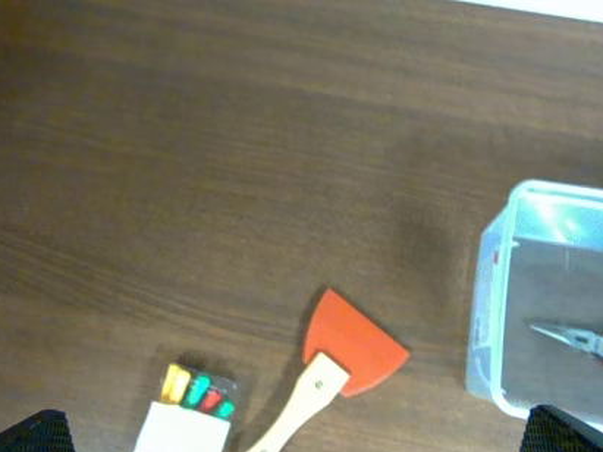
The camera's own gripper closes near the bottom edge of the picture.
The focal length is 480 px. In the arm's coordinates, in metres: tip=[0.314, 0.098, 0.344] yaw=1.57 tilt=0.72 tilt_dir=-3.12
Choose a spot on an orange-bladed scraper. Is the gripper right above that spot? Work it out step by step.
Orange-bladed scraper: at (352, 354)
Going straight down, the gripper lands at: (305, 401)
Offset right in the picture ~ 0.043 m
Offset up in the picture ~ 0.042 m
Picture right, in the arm's axes = (cos(yaw), sin(yaw)) = (cos(1.57), sin(1.57)) = (0.001, 1.000)
Picture up, in the arm's axes = (-sin(yaw), cos(yaw)) = (-1.000, 0.001)
Move = offset right * picture right + offset up * picture up = 0.043 * (0.001, 1.000) + 0.042 * (-1.000, 0.001) = (-0.042, 0.043) m
New position = tip + move = (0.314, 0.098) + (-0.042, 0.043) = (0.272, 0.141) m
Length of the move = sqrt((-0.042)**2 + 0.043**2) = 0.060 m
Lined up (within 0.02 m)? 0.060 >= 0.02, so no
